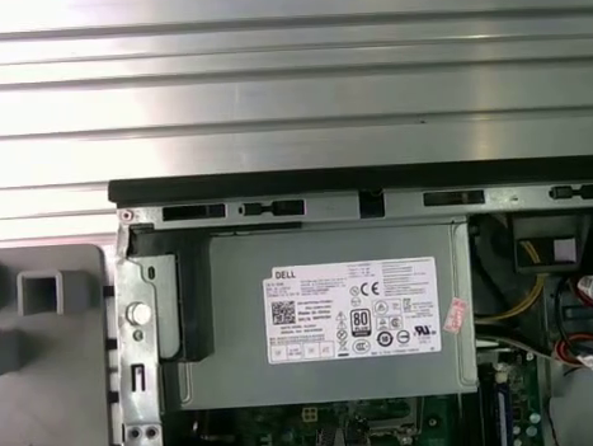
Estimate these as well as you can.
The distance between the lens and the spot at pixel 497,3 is 39.7 centimetres.
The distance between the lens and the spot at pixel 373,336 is 22.1 centimetres.
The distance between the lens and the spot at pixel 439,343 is 22.0 centimetres.
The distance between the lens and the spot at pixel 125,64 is 39.8 centimetres.
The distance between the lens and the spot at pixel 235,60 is 39.7 centimetres.
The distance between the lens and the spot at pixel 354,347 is 22.0 centimetres.
